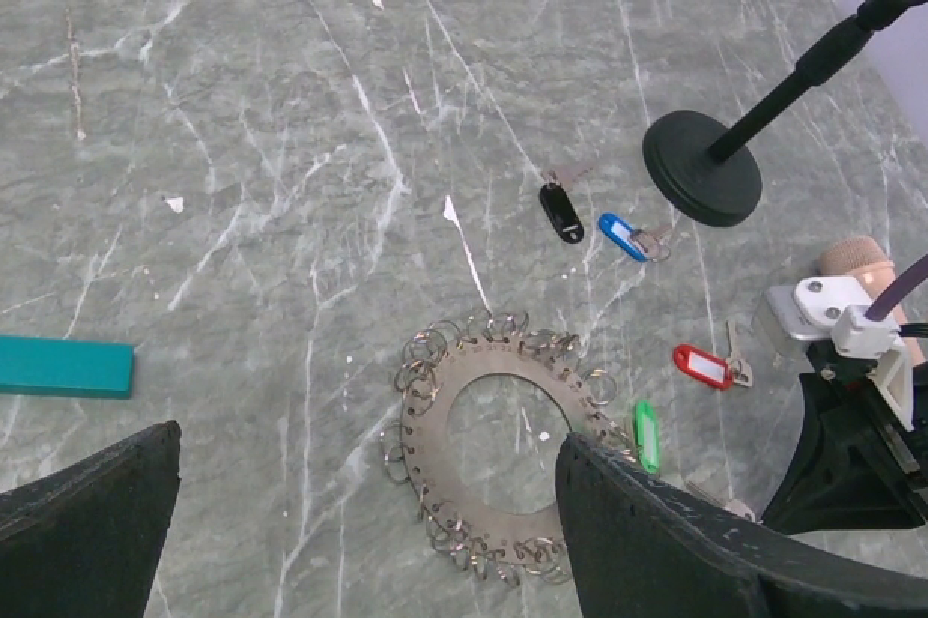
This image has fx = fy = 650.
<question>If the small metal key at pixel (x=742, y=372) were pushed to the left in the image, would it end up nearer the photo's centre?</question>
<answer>yes</answer>
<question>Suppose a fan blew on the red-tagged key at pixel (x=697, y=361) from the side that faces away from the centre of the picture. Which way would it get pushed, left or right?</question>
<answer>left</answer>
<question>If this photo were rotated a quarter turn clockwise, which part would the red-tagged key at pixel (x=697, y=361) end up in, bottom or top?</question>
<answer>bottom</answer>
